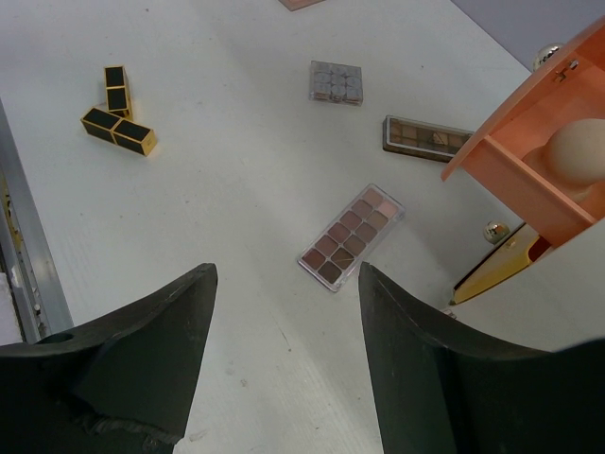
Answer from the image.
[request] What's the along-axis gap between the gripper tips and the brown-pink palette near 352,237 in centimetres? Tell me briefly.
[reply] Close to 16 cm.
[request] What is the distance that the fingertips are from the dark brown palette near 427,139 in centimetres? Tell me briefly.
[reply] 38 cm away.
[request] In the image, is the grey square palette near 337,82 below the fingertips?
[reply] No.
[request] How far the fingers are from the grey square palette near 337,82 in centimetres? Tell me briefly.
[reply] Looks like 41 cm.
